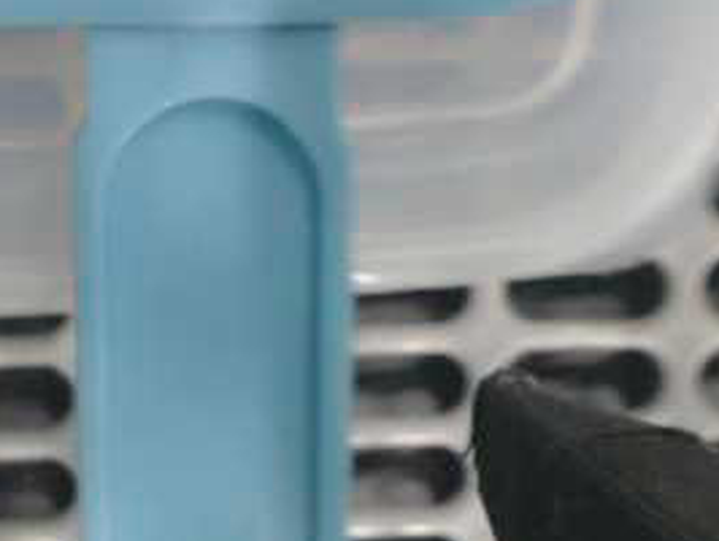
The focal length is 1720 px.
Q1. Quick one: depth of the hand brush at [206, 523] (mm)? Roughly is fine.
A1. 167

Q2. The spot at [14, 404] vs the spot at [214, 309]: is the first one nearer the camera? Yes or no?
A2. No.

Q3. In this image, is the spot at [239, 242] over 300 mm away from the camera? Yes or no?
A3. No.

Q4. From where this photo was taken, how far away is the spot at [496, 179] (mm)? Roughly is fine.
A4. 170

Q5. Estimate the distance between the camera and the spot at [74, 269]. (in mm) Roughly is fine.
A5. 163

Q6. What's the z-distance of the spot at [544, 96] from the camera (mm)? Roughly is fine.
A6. 168

